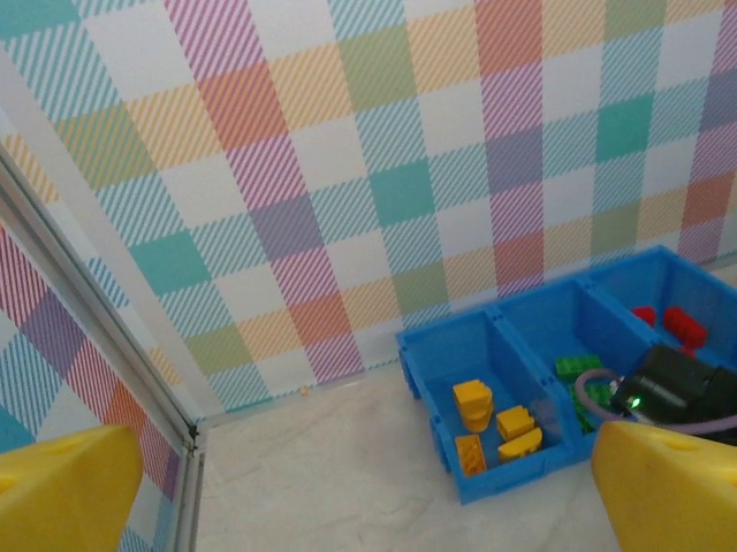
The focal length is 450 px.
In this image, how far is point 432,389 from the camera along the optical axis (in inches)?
28.63

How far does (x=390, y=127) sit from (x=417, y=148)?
0.165 ft

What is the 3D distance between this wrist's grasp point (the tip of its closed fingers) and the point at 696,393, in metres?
0.39

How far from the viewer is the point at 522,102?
623 mm

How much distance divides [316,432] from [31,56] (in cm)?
61.0

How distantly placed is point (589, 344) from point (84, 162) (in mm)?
765

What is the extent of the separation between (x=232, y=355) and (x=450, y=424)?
0.37 meters

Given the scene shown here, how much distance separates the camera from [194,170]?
22.99 inches

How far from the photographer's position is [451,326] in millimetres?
691

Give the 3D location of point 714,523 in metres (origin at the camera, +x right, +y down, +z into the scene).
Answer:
(0.050, 0.035, 0.063)

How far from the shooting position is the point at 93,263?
0.62 metres

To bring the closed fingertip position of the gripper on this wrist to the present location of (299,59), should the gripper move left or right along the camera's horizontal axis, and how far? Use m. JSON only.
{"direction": "left", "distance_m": 0.075}

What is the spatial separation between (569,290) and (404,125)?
1.190 ft

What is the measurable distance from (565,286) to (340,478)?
1.467 ft

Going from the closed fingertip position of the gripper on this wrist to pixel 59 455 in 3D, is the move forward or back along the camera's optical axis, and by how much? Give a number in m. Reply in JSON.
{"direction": "back", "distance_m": 0.018}

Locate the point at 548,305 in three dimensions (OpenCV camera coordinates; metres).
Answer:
(0.295, 0.044, 0.713)

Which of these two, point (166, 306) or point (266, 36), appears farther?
point (166, 306)

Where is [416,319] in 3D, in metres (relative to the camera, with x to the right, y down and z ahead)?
(0.094, 0.073, 0.790)

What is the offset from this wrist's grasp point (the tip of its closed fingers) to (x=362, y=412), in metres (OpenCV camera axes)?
(-0.001, 0.183, 0.637)

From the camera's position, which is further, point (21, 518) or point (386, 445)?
point (386, 445)

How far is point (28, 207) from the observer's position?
21.39 inches

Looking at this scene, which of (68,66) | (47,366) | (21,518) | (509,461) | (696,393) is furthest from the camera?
(509,461)

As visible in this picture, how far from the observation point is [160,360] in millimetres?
729

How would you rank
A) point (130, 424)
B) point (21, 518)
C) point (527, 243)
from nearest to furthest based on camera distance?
point (21, 518), point (130, 424), point (527, 243)

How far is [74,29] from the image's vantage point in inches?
18.89

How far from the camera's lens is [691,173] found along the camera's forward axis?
2.438 feet

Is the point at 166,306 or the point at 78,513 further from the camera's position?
the point at 166,306
